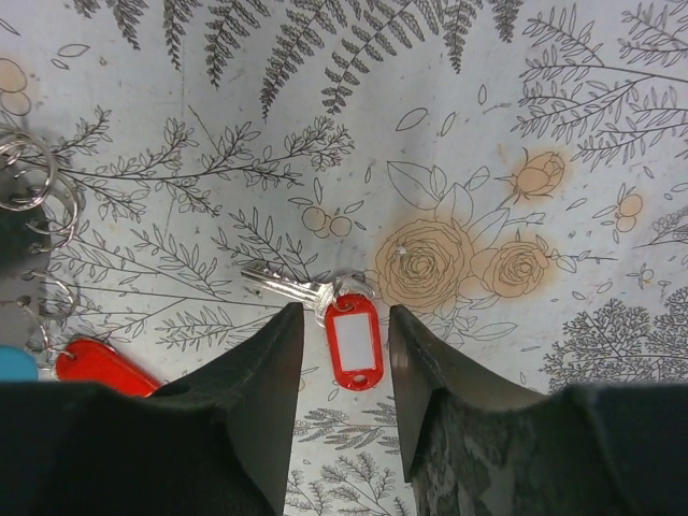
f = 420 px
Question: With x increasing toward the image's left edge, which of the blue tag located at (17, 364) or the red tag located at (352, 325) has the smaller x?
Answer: the red tag

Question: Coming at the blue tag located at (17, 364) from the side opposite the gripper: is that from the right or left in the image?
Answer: left

